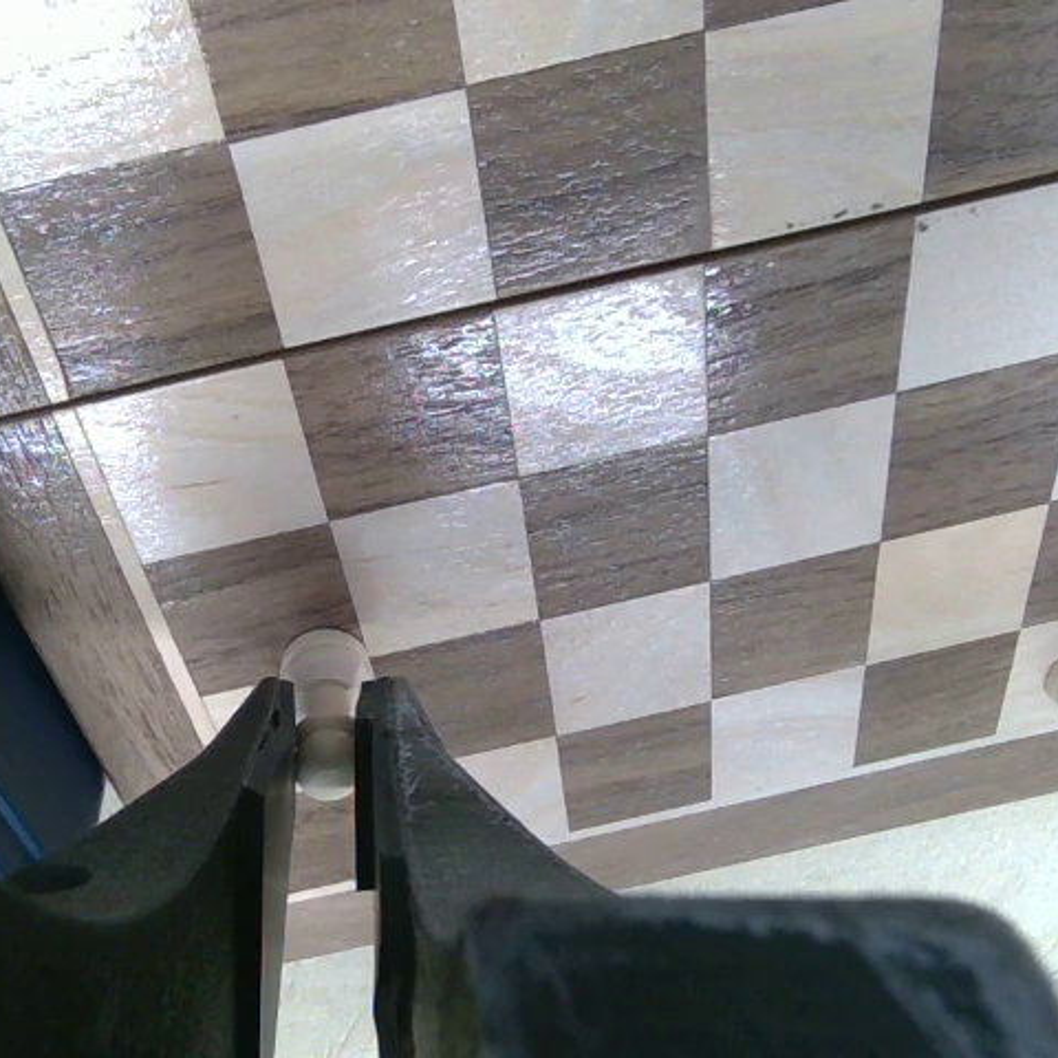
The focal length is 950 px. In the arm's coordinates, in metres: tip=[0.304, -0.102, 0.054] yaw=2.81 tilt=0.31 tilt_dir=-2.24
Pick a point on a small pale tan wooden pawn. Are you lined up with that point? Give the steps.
Small pale tan wooden pawn: pixel (327, 673)
Going straight down, the gripper lands at: (337, 637)
Error right in the picture ≈ -0.001 m
Error up in the picture ≈ -0.003 m
Picture right, in the arm's axes = (cos(yaw), sin(yaw)) = (cos(2.81), sin(2.81)) = (-0.946, 0.326)
Picture up, in the arm's axes = (-sin(yaw), cos(yaw)) = (-0.326, -0.946)
Move = error right * picture right + error up * picture up = -0.001 * (-0.946, 0.326) + (-0.003) * (-0.326, -0.946) = (0.002, 0.003) m
New position = tip + move = (0.304, -0.102) + (0.002, 0.003) = (0.306, -0.099) m
Distance to move = sqrt(0.002^2 + 0.003^2) = 0.004 m
Lined up (within 0.02 m)? 0.004 < 0.02, so yes
